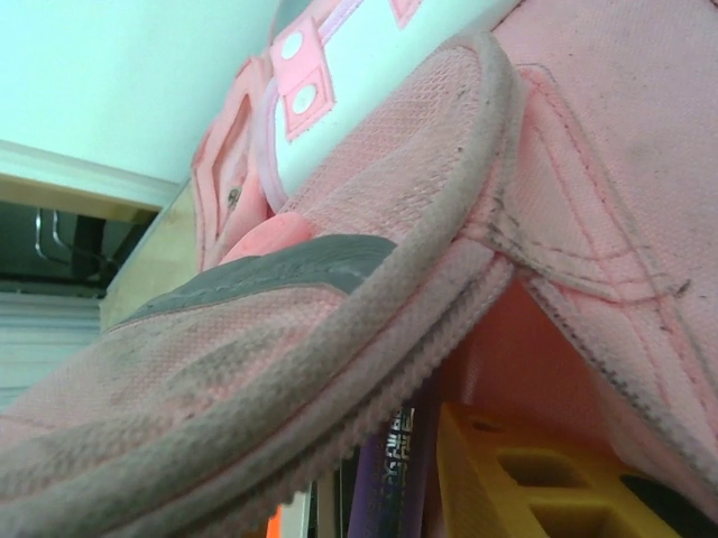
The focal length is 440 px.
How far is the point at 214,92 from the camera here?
47.4cm

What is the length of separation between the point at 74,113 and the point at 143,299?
0.774 ft

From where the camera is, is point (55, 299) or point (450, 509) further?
point (55, 299)

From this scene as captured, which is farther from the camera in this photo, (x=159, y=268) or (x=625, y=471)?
(x=159, y=268)

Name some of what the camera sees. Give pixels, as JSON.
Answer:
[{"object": "purple pen", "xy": [387, 476]}]

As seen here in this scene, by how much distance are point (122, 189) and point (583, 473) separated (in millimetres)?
641

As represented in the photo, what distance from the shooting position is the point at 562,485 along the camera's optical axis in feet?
0.23

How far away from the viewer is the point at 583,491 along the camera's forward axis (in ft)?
0.20

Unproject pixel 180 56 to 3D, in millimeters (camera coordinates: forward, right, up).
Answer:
(425, -178, 207)

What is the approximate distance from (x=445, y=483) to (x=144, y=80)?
0.48m

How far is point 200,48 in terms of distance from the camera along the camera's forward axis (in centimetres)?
42.4

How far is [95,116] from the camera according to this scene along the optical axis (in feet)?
1.52

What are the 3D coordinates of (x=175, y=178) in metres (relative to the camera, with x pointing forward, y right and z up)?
(0.589, -0.251, 0.120)

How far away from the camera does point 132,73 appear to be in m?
0.43

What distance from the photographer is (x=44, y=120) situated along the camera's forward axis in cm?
45.1

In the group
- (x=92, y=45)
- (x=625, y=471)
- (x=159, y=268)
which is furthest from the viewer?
(x=159, y=268)

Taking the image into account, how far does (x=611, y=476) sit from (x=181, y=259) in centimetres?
50.5

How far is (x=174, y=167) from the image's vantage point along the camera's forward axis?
1.862ft
